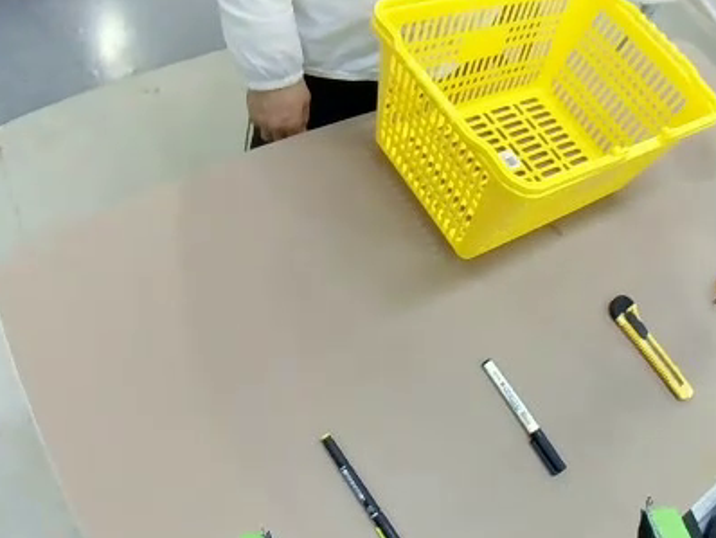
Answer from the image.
How far from the camera would you say point (290, 400) is, in m? A rough figure will do.
Answer: 0.6
How far are point (290, 400) and point (27, 510) from each other, in m? A rough figure will do.
Answer: 1.0
Please estimate how far point (123, 378) lies from point (189, 116). (in m) A rough figure will do.
Answer: 1.5
How far from the camera would you say point (189, 116) is, in m? A rough figure will do.
Answer: 1.9
